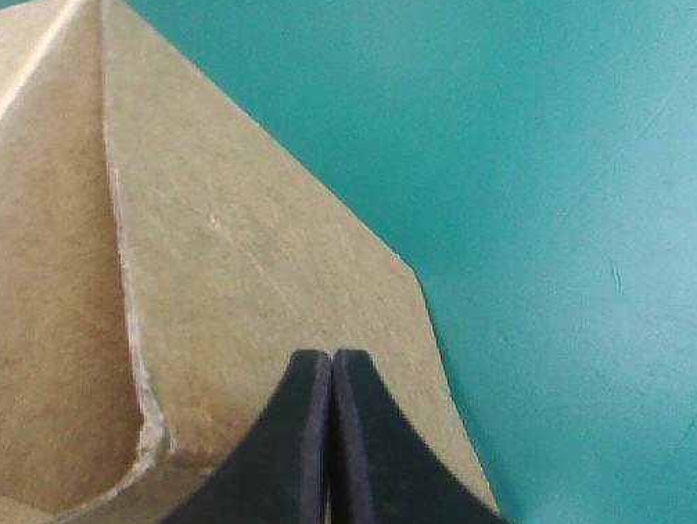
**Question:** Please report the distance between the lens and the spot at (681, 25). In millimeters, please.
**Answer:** 256 millimeters.

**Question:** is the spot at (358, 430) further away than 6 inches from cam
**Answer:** No.

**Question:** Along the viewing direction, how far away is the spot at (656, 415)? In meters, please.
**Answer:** The camera is 0.24 meters from the spot at (656, 415).

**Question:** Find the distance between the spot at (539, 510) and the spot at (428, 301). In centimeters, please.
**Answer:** Roughly 8 centimeters.

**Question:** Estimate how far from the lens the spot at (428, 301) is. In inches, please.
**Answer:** 11 inches, roughly.

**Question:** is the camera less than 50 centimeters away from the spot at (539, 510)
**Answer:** Yes.

